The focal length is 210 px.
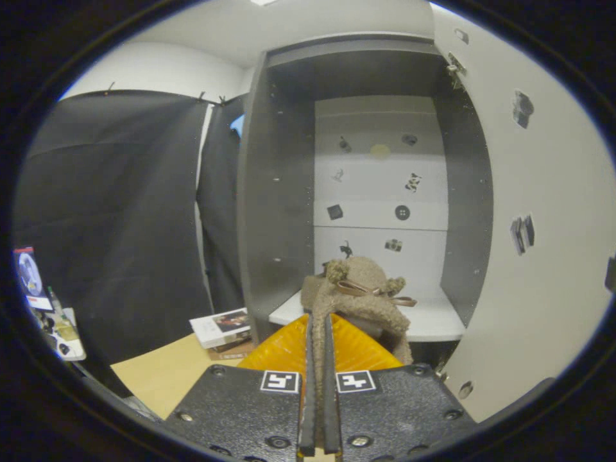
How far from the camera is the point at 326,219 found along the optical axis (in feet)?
1.82

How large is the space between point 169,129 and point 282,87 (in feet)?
2.67

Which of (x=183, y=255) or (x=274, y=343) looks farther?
(x=183, y=255)

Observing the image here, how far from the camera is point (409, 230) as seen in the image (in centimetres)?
47.4

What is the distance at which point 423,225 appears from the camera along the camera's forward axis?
1.506 ft

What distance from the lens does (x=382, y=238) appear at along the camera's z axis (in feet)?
1.65

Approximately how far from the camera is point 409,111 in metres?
0.43

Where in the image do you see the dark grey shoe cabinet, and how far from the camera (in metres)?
[273, 212], 0.370 metres

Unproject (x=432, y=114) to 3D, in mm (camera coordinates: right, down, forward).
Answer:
(348, -381, 408)

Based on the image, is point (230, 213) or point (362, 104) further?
point (230, 213)

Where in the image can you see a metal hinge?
(455, 67)

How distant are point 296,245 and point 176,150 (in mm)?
915

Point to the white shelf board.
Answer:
(437, 324)

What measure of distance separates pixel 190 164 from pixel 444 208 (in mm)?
1125

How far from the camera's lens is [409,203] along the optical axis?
470 mm

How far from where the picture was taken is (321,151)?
54.5cm

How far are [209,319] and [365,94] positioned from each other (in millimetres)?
999

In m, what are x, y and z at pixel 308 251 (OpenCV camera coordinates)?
(0.001, 0.059, 0.522)

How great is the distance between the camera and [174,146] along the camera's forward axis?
2.669ft

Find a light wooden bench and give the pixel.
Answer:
(167, 375)

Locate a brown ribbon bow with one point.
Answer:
(362,290)

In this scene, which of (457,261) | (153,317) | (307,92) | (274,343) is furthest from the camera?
(153,317)
